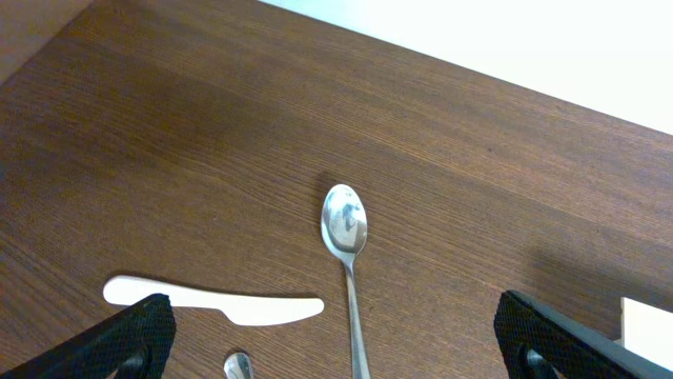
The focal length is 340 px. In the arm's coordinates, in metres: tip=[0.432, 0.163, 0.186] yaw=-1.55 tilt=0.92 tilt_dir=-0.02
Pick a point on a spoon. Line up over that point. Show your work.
Spoon: at (344, 219)
Spot straight below the gripper: (322, 344)
Gap right in the image ≈ 0.016 m
Gap up in the image ≈ 0.098 m
Image right, in the arm's axes = (cos(yaw), sin(yaw)) = (cos(-1.55), sin(-1.55)) = (0.021, -1.000)
Image up, in the arm's axes = (-sin(yaw), cos(yaw)) = (1.000, 0.021)
Move = gap right × image right + gap up × image up = 0.016 × (0.021, -1.000) + 0.098 × (1.000, 0.021) = (0.098, -0.014) m
New position = tip + move = (0.432, 0.163) + (0.098, -0.014) = (0.530, 0.149) m
Length of the move = √(0.098² + (-0.014)²) = 0.099 m
Lined up before moving (within 0.02 m)? 0.099 ≥ 0.02, so no
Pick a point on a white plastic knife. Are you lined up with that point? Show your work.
White plastic knife: at (250, 311)
Spot straight below the gripper: (322, 344)
Gap right in the image ≈ -0.059 m
Gap up in the image ≈ 0.024 m
Image right, in the arm's axes = (cos(yaw), sin(yaw)) = (cos(-1.55), sin(-1.55)) = (0.021, -1.000)
Image up, in the arm's axes = (-sin(yaw), cos(yaw)) = (1.000, 0.021)
Move = gap right × image right + gap up × image up = -0.059 × (0.021, -1.000) + 0.024 × (1.000, 0.021) = (0.023, 0.060) m
New position = tip + move = (0.432, 0.163) + (0.023, 0.060) = (0.455, 0.223) m
Length of the move = √(0.023² + 0.060²) = 0.064 m
Lined up (within 0.02 m)? 0.064 ≥ 0.02, so no
